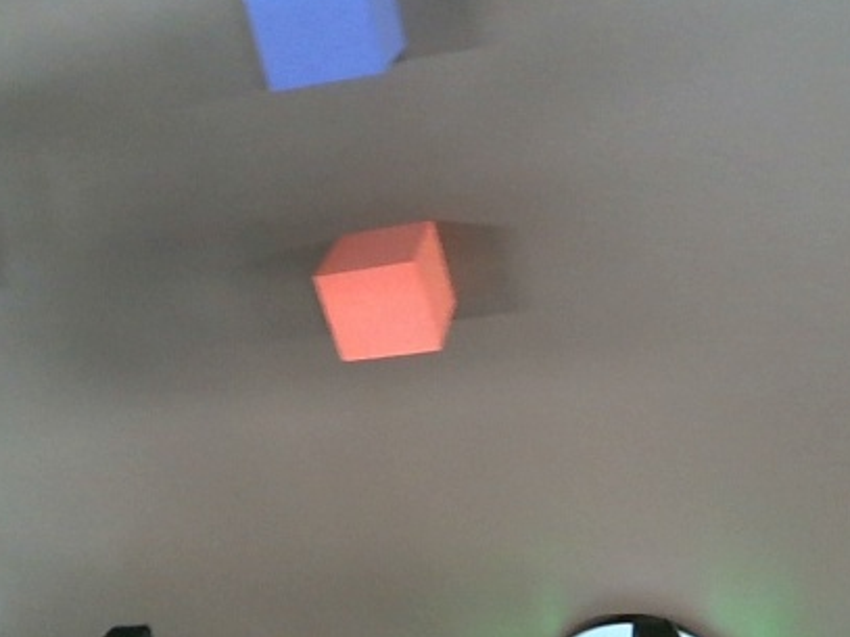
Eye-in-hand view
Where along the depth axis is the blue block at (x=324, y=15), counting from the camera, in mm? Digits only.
388
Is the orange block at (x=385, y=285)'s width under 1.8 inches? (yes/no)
No.
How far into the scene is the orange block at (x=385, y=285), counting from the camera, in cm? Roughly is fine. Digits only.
47
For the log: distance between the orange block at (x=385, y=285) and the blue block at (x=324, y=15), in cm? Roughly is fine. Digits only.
15
